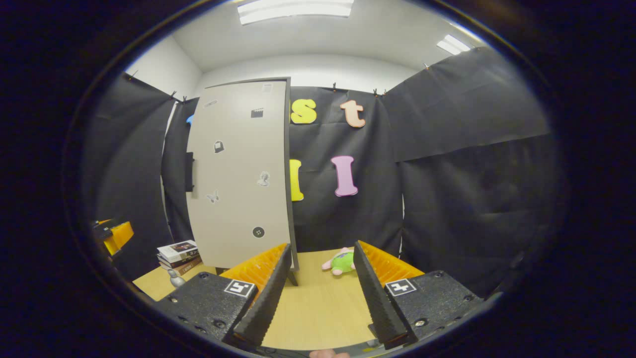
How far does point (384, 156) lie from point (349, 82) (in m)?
0.806

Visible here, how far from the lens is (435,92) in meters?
0.637

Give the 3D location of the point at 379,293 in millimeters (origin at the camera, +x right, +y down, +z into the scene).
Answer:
(35, 71, 64)

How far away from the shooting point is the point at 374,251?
4.70 inches

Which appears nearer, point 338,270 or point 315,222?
point 338,270

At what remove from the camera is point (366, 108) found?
1.093 metres

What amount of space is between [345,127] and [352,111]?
0.581 ft

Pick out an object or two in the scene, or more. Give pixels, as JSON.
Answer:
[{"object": "books", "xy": [178, 254]}]

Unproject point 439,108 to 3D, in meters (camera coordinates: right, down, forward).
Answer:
(0.736, -0.517, 0.652)

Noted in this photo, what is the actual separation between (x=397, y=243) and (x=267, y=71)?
2.207m

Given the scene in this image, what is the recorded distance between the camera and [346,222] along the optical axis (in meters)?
1.045

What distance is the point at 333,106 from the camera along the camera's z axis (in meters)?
1.082

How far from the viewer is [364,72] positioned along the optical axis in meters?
1.065

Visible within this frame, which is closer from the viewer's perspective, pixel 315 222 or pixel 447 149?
pixel 447 149

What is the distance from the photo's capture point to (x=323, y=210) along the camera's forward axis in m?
1.033

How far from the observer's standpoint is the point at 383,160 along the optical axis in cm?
106.7

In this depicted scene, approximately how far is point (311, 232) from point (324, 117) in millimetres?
927
